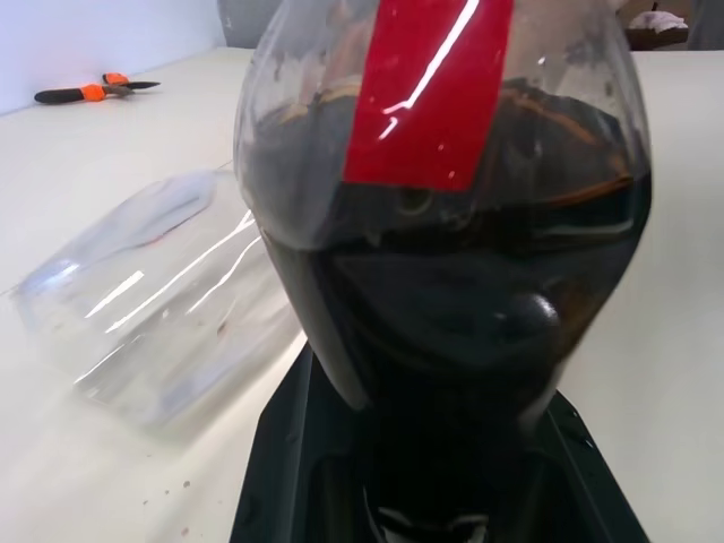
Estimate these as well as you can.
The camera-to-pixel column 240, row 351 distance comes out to 7 inches.
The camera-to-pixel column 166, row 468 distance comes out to 6 inches.
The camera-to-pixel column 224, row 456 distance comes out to 6 inches.
